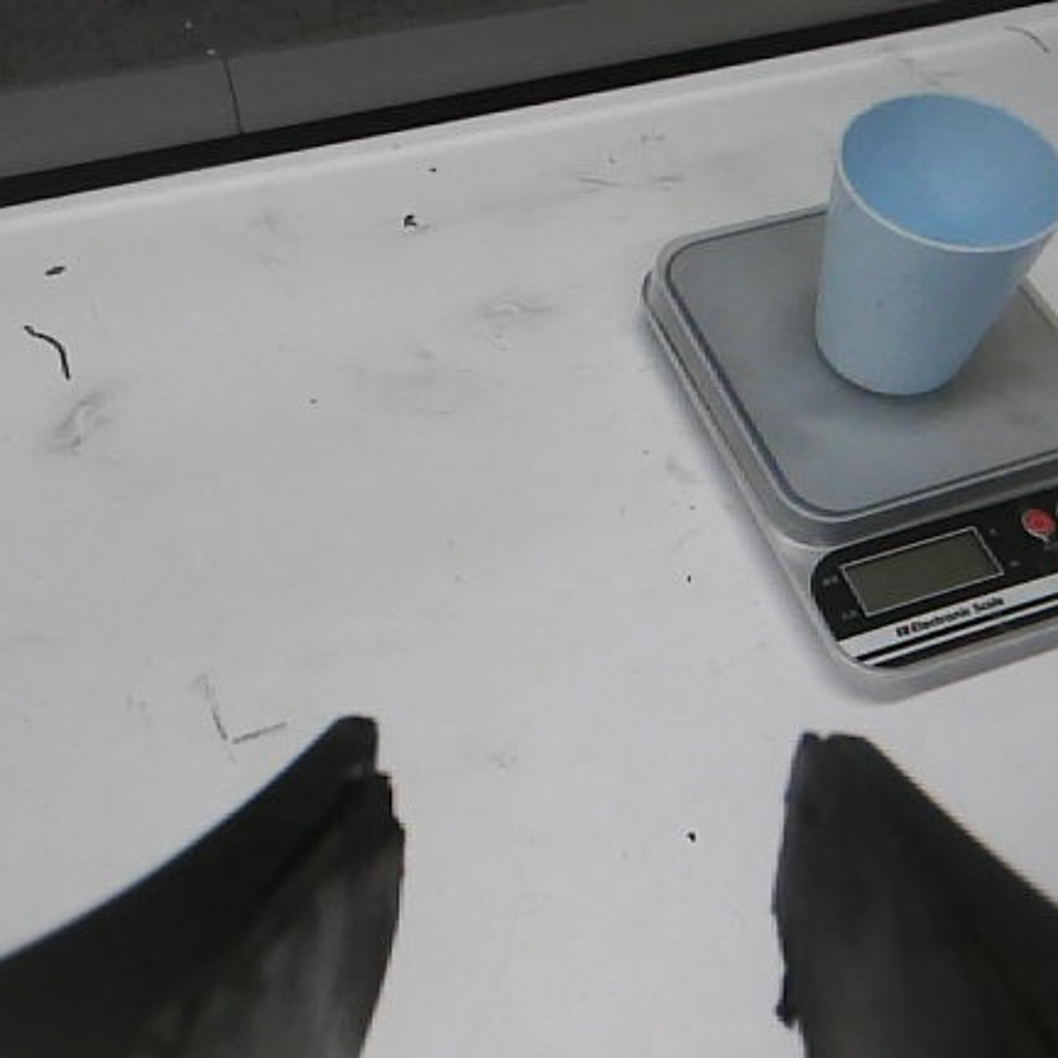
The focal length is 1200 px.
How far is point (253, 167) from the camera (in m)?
0.544
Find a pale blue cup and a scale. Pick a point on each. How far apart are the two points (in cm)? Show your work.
Pale blue cup: at (946, 194), depth ≈ 42.5 cm
Scale: at (973, 525), depth ≈ 42.9 cm
Difference in the image plane ≈ 11.7 cm
Depth difference = 42.9 - 42.5 = 0.4 cm
Distance = √(difference in the image plane² + depth difference²) = √(11.7² + 0.4²) = 11.7 cm
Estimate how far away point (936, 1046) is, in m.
0.085
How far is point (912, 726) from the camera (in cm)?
40.8
